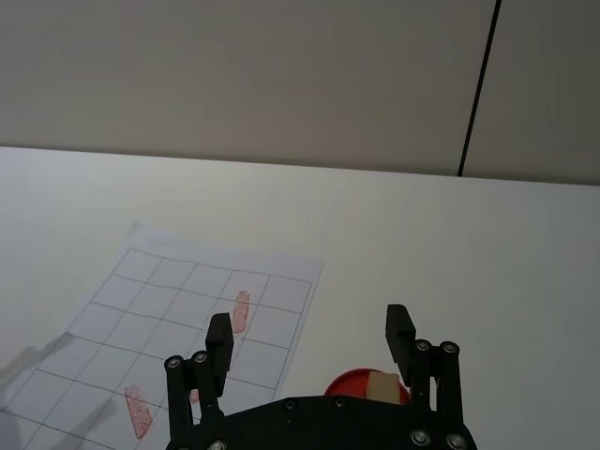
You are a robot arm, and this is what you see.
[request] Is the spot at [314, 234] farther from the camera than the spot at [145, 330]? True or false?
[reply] true
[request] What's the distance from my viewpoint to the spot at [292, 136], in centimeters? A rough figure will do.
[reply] 45 cm
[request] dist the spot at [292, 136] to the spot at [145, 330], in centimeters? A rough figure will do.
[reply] 27 cm
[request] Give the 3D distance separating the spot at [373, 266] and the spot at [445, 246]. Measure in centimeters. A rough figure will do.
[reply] 7 cm
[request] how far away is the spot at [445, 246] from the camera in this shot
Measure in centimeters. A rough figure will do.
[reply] 35 cm
